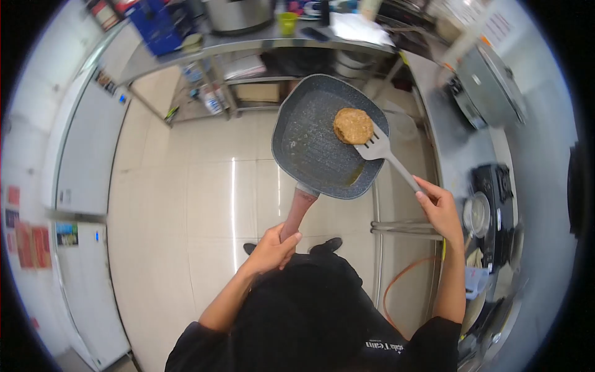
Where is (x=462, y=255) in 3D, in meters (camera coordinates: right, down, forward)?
(0.319, 0.123, 0.231)

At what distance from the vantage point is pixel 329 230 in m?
1.472

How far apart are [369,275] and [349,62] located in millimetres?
1648

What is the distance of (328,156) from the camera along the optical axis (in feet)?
1.350

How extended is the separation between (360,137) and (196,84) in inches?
74.33

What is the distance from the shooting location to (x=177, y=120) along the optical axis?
5.135 feet

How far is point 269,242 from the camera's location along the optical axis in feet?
1.176

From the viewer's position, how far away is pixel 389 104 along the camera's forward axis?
1.664 meters

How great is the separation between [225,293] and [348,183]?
359 millimetres

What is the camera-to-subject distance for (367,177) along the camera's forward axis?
1.331 ft

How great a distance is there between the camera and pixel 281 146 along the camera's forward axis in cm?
38.8

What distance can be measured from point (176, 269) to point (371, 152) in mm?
1665

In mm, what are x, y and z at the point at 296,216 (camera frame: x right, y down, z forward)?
(11, 54, 381)

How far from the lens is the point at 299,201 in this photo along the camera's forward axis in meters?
0.382

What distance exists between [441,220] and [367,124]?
9.68 inches

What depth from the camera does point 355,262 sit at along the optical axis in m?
1.459

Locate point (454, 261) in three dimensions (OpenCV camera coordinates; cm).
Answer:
(30.4, 13.5, 23.7)
